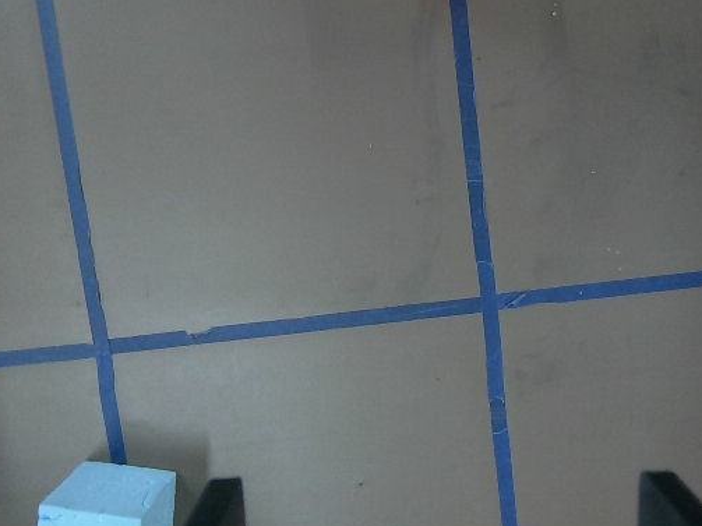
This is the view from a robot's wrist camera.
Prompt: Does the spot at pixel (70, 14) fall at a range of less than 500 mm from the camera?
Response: yes

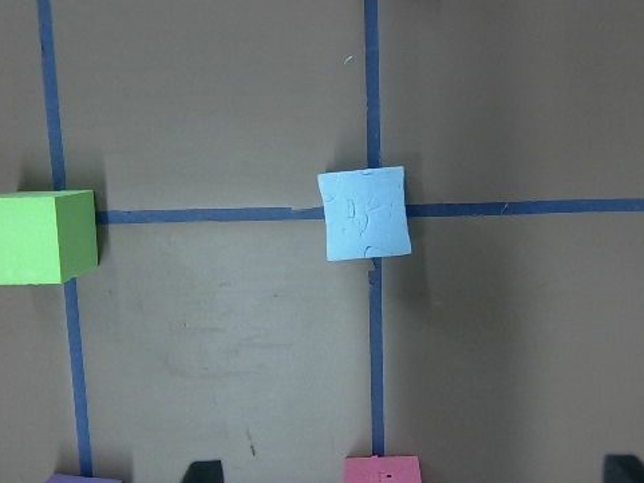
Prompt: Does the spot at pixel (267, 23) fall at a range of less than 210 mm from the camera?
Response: no

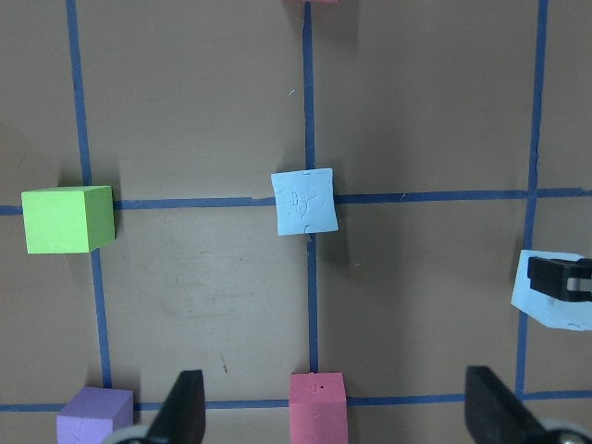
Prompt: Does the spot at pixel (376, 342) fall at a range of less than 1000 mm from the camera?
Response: yes

